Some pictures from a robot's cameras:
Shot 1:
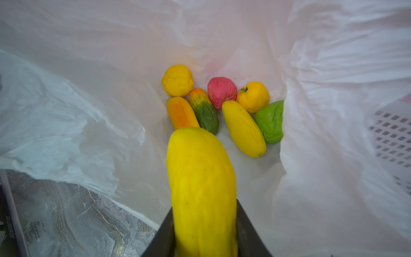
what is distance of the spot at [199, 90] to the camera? 332 millimetres
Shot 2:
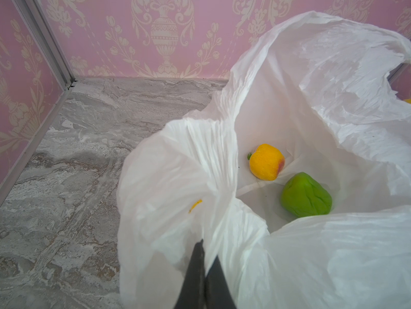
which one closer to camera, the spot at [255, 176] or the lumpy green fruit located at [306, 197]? the lumpy green fruit located at [306, 197]
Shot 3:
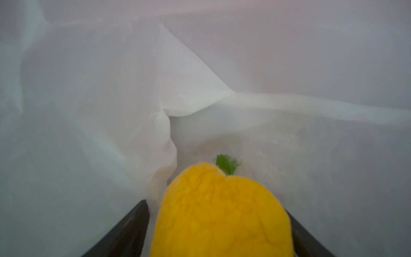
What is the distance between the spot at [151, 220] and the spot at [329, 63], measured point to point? 188 millimetres
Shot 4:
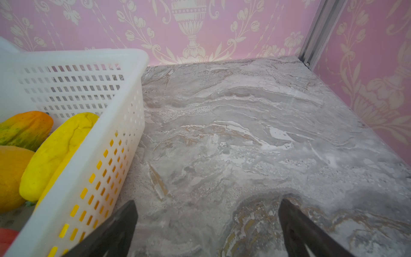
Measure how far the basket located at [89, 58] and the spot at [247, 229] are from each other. 286 millimetres
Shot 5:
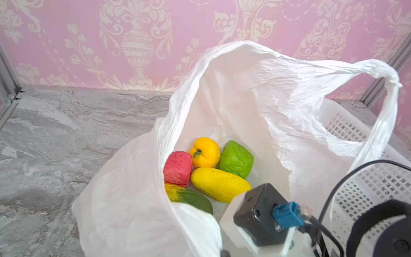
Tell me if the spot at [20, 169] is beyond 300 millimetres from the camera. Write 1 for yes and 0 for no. 1
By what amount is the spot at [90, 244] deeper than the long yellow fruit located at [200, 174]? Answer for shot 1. 163 millimetres
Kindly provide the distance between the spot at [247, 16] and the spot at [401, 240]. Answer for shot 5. 587 millimetres
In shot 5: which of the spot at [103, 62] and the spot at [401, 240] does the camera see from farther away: the spot at [103, 62]
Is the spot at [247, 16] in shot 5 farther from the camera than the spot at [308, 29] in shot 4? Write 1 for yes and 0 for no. 1
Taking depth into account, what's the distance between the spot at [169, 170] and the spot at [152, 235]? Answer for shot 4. 68 millimetres
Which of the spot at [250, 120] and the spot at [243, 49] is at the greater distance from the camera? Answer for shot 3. the spot at [243, 49]
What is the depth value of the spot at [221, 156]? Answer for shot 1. 78 millimetres
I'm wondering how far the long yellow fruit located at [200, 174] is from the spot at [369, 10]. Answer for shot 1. 113 millimetres
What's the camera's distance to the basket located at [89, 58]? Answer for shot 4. 203 millimetres
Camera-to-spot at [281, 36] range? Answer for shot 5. 628 millimetres
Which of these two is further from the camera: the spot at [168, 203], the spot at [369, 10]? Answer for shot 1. the spot at [168, 203]
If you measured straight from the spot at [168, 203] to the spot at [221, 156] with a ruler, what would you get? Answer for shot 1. 112 millimetres
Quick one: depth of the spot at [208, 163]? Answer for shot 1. 72 millimetres
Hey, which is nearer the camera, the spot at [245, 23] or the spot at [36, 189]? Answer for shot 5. the spot at [36, 189]
